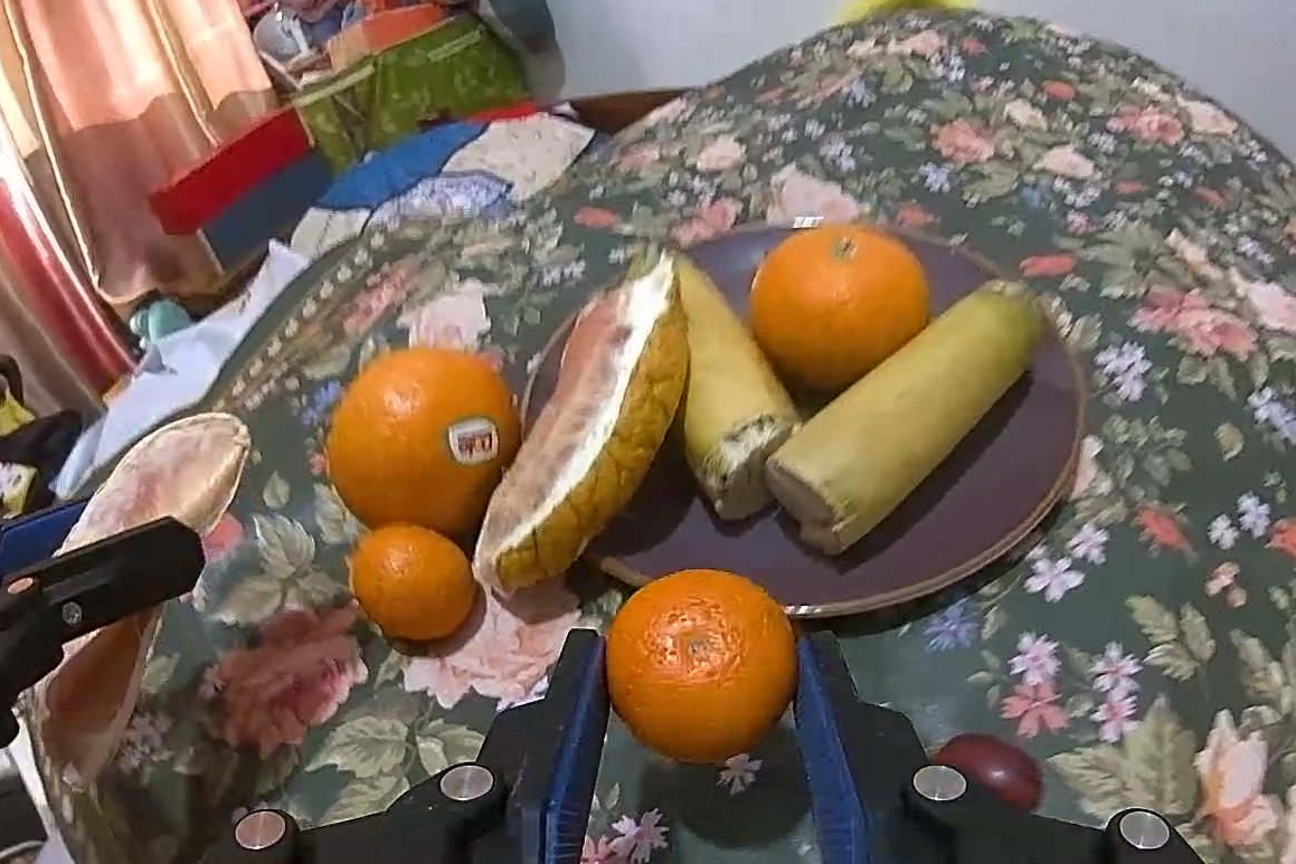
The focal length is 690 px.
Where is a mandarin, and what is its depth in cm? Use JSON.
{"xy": [699, 661], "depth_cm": 10.7}
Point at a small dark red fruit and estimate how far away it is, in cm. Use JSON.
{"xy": [1003, 767], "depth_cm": 13.0}
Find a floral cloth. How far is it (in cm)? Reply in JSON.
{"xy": [1264, 635], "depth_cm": 14.9}
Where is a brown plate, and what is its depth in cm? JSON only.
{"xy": [984, 499], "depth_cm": 18.9}
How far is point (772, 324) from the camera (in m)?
0.227
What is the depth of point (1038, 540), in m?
0.183
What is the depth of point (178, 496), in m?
0.135
